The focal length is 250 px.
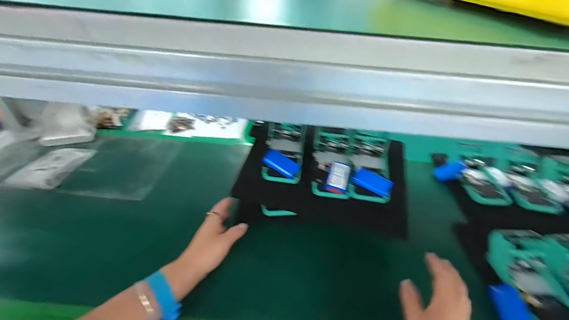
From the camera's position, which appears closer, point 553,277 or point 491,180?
point 553,277

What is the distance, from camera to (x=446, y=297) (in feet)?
1.043

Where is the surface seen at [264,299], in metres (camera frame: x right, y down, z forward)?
(-0.035, 0.240, 0.433)

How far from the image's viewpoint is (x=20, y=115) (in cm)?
68.7

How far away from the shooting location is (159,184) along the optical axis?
0.615m

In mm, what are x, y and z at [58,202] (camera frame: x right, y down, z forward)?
(-456, 85, 509)

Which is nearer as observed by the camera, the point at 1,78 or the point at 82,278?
the point at 1,78

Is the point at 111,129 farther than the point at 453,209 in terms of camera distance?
Yes

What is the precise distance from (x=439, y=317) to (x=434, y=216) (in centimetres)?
30.0

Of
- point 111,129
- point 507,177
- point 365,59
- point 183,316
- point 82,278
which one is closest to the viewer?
point 365,59

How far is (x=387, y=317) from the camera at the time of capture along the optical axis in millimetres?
415

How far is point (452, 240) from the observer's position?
0.524 meters

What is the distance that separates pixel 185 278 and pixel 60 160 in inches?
18.39

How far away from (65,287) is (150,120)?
0.509 metres

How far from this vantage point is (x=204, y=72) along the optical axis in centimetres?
15.3

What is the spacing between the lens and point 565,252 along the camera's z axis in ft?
1.399

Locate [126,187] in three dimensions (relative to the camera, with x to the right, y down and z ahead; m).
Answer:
(-0.364, 0.063, 0.582)

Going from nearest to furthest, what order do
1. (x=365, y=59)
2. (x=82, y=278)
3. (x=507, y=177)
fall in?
(x=365, y=59) < (x=82, y=278) < (x=507, y=177)

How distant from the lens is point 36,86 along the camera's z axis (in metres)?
0.163

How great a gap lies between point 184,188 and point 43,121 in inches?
15.31

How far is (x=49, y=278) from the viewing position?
0.480 metres

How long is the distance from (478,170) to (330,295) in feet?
1.705

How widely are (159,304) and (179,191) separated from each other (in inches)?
13.50
